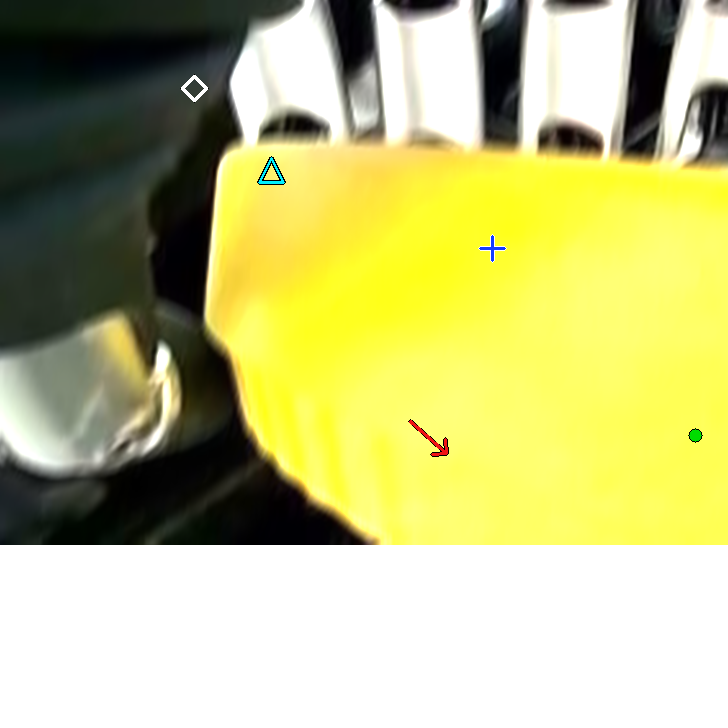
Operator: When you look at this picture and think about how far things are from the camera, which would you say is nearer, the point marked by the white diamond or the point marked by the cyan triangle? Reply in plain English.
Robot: Between the point marked by the white diamond and the point marked by the cyan triangle, the one that comes first in depth is the point marked by the white diamond.
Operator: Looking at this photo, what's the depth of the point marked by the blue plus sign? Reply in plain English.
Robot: Measured from the camera, the point marked by the blue plus sign is 8.1 centimeters away.
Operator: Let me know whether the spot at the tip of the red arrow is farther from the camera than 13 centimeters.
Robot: No
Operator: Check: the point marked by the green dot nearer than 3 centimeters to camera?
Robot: No
